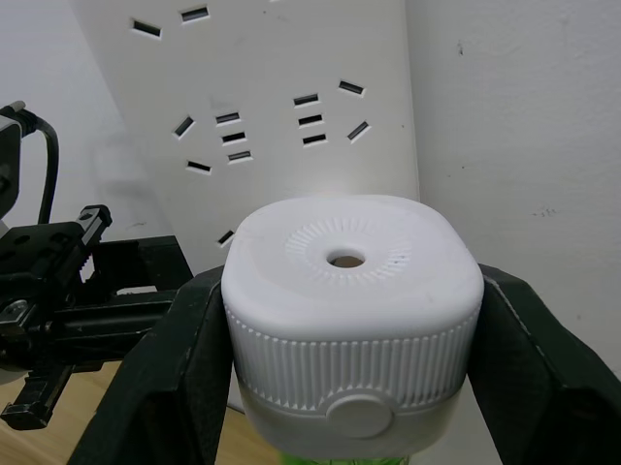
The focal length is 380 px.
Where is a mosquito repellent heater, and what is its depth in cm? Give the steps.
Location: (352, 294)
Edge pixels: (230, 332), (476, 322)
Span in the image = sqrt((476 - 230)**2 + (332 - 322)**2) = 246 px
Physical span ~ 4.8 cm
Depth = focal length * physical span / span in the image = 380 * 4.8 / 246 = 7.4 cm
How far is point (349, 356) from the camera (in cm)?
6.7
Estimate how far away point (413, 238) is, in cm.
8.8
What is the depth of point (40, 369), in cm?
12.6
